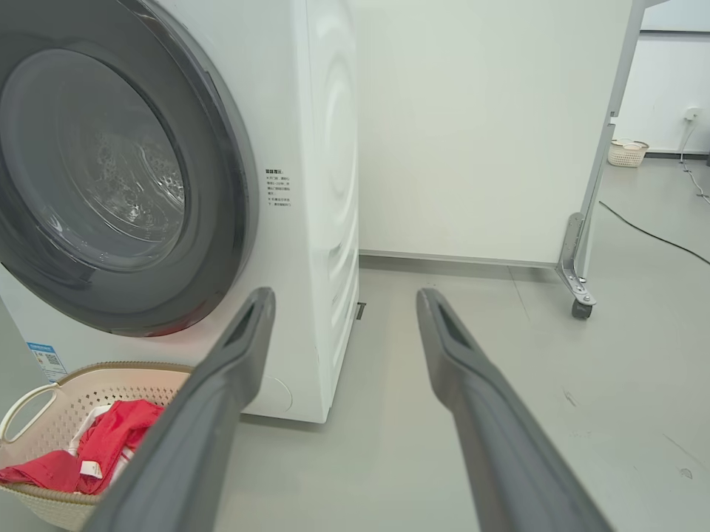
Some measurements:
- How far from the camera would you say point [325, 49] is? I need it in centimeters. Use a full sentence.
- Looking through the camera, point [325, 49] is about 48.2 centimeters away.
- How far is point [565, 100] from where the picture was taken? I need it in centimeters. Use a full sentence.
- The estimated depth of point [565, 100] from the camera is 90.7 centimeters.
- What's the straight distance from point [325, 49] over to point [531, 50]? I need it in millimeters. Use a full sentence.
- The segment joining point [325, 49] and point [531, 50] has a length of 634 millimeters.
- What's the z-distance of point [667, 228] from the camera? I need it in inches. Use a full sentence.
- From the viewpoint of this photo, point [667, 228] is 53.9 inches away.
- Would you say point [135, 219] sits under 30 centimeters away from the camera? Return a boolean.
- false
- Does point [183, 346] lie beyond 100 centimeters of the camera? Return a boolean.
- false
